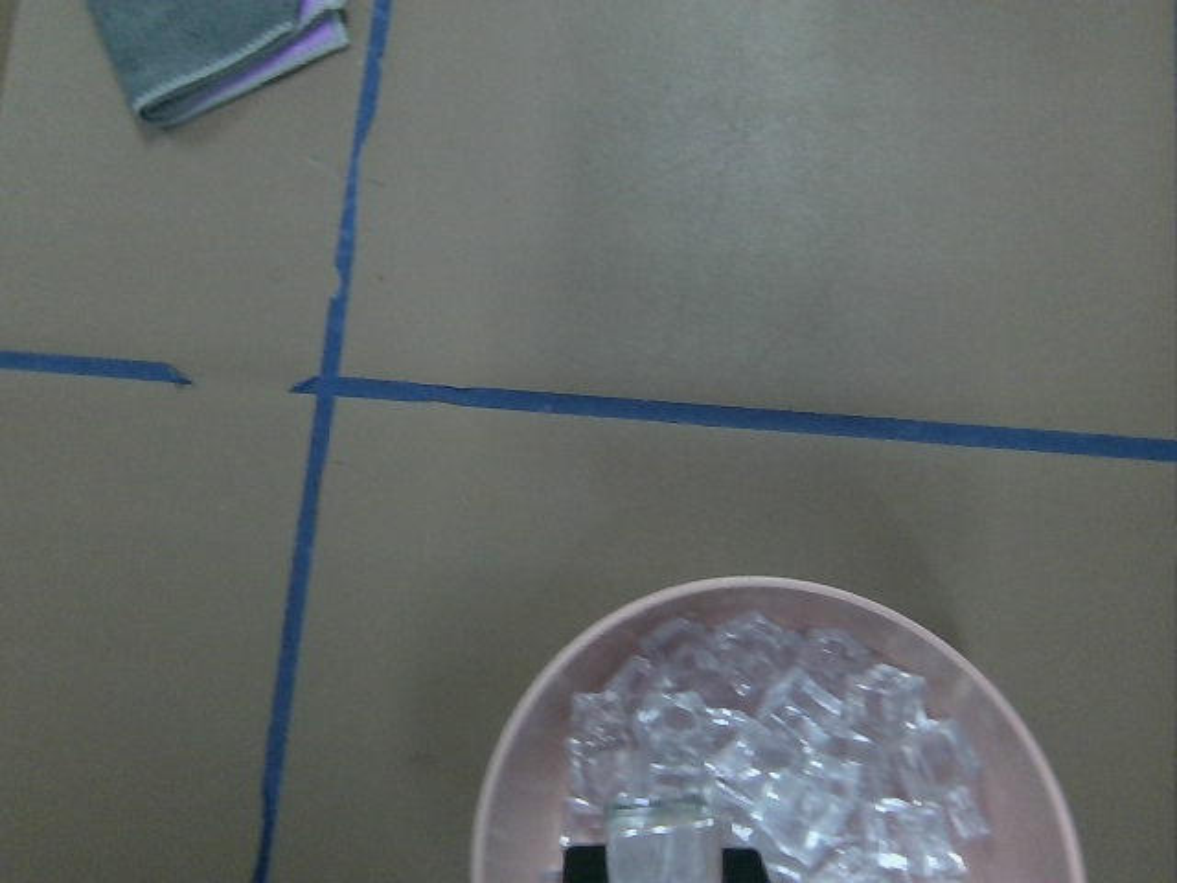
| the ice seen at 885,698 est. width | 0.028 m |
